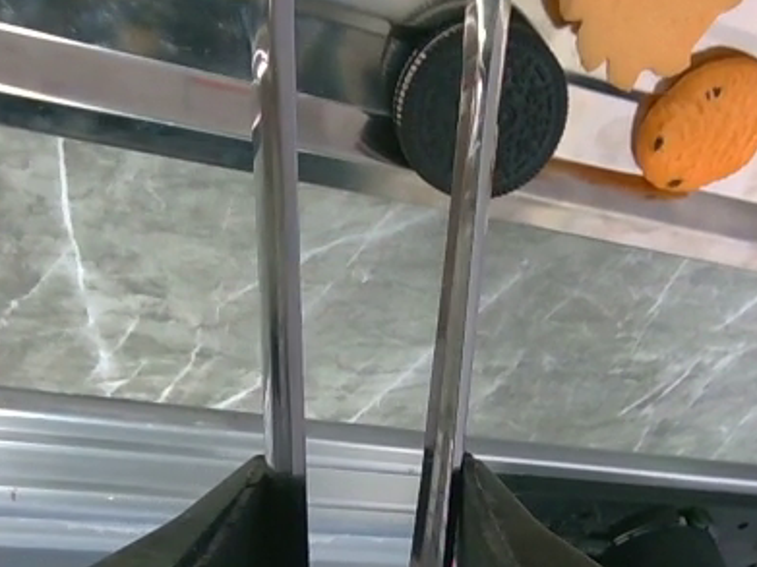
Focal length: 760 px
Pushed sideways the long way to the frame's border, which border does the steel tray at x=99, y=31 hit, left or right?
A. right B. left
A

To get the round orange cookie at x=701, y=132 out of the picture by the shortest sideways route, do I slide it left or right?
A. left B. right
B

